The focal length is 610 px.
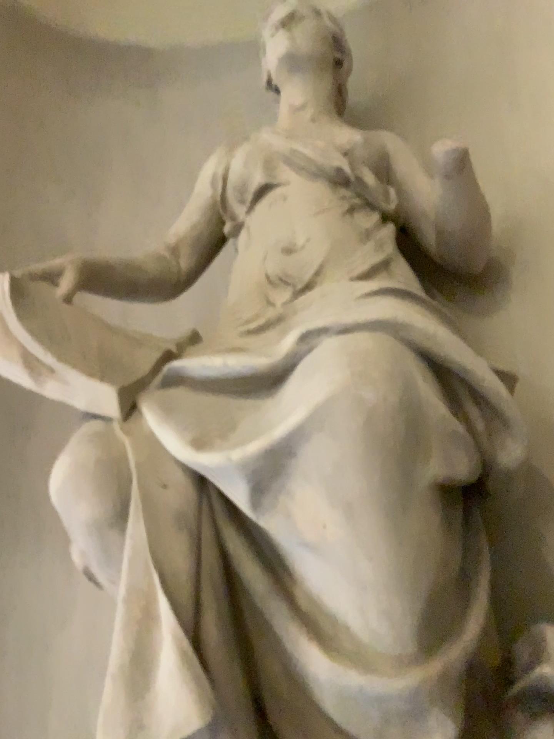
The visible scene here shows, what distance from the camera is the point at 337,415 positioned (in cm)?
104

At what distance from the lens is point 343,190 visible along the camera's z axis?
2.05 metres

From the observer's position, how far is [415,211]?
7.36 feet

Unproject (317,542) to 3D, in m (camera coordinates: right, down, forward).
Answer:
(0.07, 0.32, 1.09)

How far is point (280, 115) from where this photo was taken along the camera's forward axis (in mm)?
2398

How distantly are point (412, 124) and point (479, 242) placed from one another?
1.00 metres

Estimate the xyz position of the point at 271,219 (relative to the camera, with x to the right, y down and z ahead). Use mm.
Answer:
(-23, -491, 2014)

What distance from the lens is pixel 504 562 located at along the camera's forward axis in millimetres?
1999

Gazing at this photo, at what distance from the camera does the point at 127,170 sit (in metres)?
3.09

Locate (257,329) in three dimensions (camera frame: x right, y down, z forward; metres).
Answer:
(-0.06, -0.10, 1.62)

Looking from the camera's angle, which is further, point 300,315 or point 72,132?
point 72,132

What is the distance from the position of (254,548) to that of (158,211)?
222cm

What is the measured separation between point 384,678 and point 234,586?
0.35 m

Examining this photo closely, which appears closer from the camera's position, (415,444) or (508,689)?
(415,444)

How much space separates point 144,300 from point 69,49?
201 cm

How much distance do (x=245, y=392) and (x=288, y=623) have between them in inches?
19.3

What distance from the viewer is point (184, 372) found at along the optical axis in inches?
57.8

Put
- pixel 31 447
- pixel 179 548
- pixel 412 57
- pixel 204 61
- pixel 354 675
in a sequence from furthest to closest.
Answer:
pixel 204 61
pixel 412 57
pixel 31 447
pixel 179 548
pixel 354 675

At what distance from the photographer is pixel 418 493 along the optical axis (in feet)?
3.58

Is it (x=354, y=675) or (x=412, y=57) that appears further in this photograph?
(x=412, y=57)

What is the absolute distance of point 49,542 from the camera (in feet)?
7.81

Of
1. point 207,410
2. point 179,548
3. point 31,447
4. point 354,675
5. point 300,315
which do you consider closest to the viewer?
point 354,675

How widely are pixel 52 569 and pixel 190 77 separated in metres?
2.62
